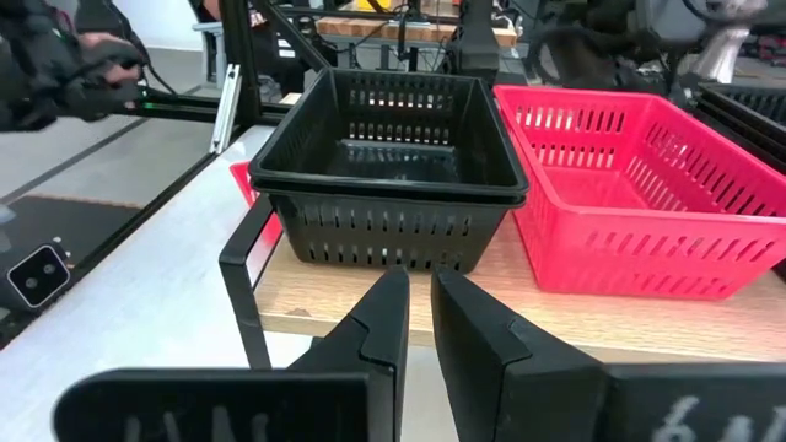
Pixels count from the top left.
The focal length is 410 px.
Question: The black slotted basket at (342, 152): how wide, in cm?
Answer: around 11.1 centimetres

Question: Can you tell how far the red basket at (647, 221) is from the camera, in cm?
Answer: around 15.9 centimetres

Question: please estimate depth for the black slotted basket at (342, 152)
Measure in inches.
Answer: around 11.5 inches

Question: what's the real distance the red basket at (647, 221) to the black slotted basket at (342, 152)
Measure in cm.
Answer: around 19.8 centimetres

